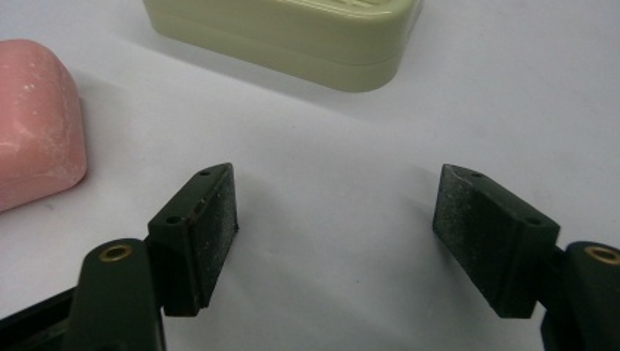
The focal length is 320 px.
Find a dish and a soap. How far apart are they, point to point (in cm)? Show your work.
Dish: pixel (293, 37), depth ≈ 12.0 cm
Soap: pixel (34, 122), depth ≈ 9.4 cm
Offset in the image plane ≈ 8.4 cm
Depth offset = 12.0 - 9.4 = 2.6 cm
Straight-line distance = √(offset in the image plane² + depth offset²) = √(8.4² + 2.6²) = 8.8 cm
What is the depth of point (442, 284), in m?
0.097
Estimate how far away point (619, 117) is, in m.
0.128
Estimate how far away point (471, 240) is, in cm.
7.6
